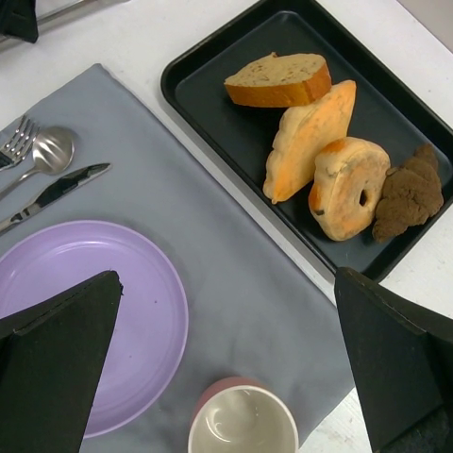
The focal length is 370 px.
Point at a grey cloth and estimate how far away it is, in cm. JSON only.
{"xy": [263, 325], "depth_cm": 38.7}
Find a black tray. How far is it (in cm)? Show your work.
Location: (392, 118)
Edge pixels: (221, 29), (424, 232)
Size in the image = √((424 − 221)² + (232 − 29)²) = 287 px
True size ≈ 33.7 cm
Depth = focal length × true size ÷ size in the image = 370 × 33.7 ÷ 287 = 43.4 cm
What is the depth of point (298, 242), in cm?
41.7
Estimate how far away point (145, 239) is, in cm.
37.0
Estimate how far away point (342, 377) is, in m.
0.381
